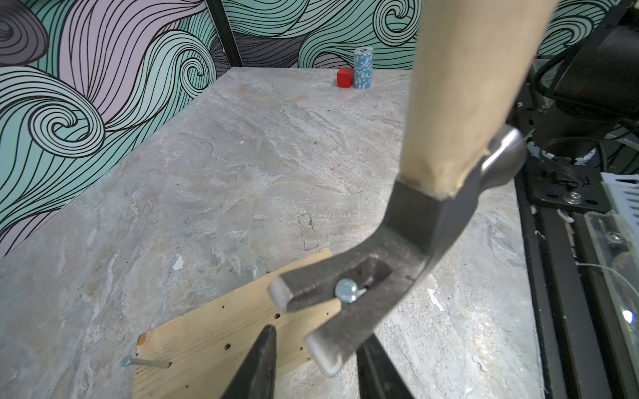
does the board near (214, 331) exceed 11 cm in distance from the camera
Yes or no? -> yes
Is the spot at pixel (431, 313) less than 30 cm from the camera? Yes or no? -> yes
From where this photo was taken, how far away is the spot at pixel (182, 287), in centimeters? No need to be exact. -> 28 cm
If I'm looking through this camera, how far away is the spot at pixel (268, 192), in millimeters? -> 360 mm
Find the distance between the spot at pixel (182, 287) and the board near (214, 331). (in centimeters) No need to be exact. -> 11 cm
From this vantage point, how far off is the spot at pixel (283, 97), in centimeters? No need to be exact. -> 54 cm
